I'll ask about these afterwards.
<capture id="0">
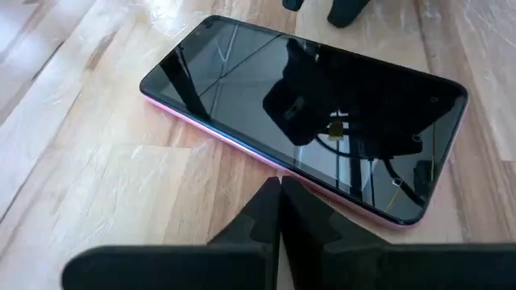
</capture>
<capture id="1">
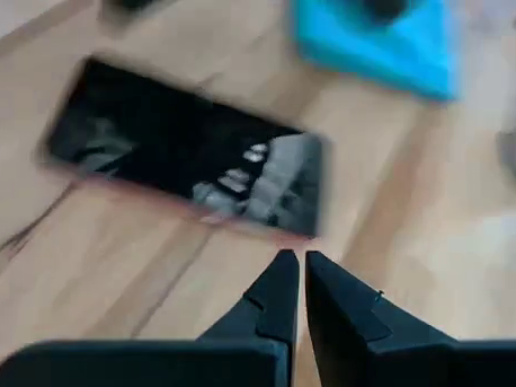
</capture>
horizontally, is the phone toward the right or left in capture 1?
left
